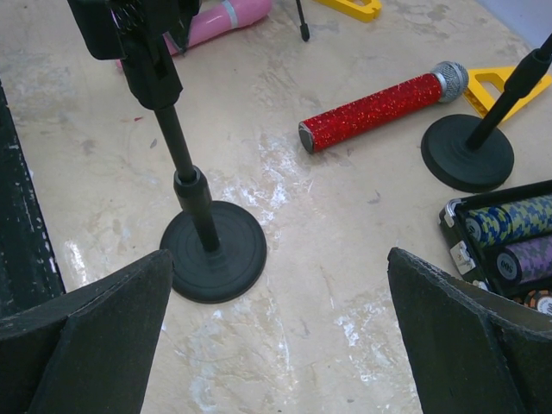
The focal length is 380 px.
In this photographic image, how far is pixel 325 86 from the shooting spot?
0.507 meters

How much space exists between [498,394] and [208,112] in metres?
0.458

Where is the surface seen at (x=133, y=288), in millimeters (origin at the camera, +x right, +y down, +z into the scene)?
(-42, 24, 110)

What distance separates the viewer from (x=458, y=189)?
0.433 metres

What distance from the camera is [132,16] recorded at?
138mm

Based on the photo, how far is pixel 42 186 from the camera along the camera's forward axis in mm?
426

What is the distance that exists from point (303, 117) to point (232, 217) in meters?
0.169

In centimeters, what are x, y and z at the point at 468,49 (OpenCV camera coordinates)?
(28.6, -23.4, 55.0)

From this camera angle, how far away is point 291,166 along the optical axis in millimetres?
445

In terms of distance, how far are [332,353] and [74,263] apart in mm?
274

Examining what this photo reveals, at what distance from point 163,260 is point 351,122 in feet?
1.139

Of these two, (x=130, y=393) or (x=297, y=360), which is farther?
(x=297, y=360)

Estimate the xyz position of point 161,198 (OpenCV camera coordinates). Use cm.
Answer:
(-12.8, -0.9, 42.1)

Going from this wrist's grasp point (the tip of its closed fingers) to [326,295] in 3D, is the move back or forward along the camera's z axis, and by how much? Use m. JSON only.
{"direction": "forward", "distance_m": 0.227}

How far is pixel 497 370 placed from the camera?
7.2 centimetres

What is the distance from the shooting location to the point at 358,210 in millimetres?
419

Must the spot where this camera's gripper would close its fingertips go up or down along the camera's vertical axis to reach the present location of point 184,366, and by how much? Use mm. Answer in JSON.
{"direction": "down", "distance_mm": 118}

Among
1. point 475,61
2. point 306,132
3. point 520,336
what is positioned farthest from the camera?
point 475,61

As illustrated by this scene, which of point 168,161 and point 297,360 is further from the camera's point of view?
point 168,161

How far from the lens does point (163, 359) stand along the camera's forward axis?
1.128 ft

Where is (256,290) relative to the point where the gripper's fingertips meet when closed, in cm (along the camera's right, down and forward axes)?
(-2.0, 5.5, 22.8)

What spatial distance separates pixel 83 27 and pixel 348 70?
17.52 inches

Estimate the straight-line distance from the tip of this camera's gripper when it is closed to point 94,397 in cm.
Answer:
7.6

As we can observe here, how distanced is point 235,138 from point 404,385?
1.065 feet

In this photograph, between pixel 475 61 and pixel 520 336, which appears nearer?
pixel 520 336

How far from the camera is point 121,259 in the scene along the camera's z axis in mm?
387

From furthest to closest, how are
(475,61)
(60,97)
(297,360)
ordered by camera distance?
(475,61)
(60,97)
(297,360)
